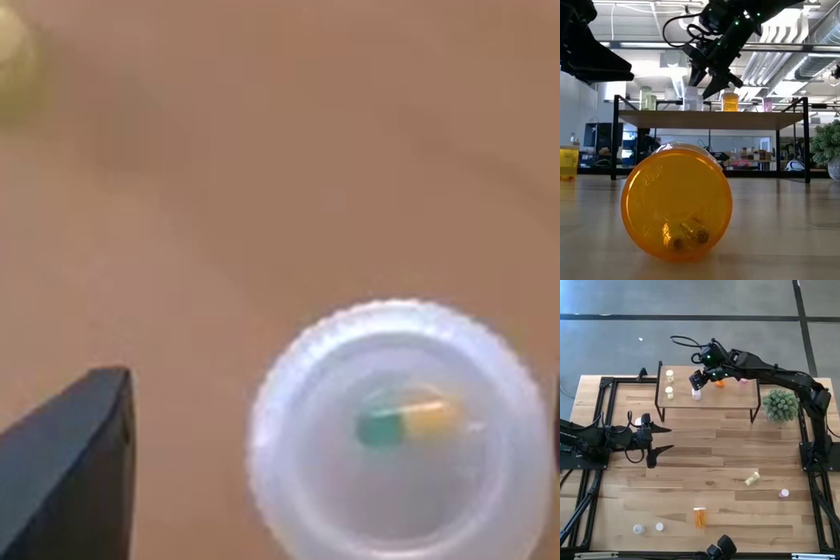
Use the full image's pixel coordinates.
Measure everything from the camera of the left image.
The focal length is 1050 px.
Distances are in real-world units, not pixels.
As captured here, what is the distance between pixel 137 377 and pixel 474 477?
0.193ft

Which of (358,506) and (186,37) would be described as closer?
(358,506)

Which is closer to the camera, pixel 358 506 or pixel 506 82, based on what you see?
pixel 358 506

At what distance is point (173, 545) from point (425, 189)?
73 mm

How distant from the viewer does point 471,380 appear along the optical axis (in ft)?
0.547

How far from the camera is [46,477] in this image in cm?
7.8

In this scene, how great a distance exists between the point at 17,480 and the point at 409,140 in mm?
122

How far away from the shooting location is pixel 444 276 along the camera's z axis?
0.177 meters

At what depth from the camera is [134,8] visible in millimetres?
205

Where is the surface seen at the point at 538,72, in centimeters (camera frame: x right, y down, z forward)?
(4.6, -3.7, 18.6)

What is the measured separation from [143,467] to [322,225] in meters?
0.051

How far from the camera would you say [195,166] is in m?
0.192

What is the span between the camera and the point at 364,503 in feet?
0.539

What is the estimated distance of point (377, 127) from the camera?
0.616 feet

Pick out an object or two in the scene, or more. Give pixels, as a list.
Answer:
- clear bottle (402, 457)

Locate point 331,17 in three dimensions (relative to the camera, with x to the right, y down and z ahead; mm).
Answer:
(10, -50, 196)

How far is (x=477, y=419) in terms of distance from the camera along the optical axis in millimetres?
165
